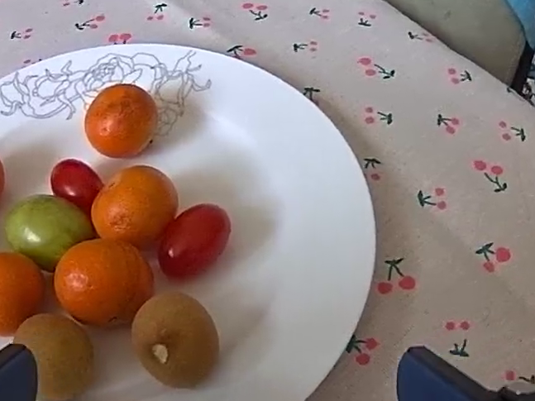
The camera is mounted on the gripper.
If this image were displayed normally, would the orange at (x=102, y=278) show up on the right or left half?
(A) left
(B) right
(A) left
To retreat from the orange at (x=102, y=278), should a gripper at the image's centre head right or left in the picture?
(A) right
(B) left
(A) right
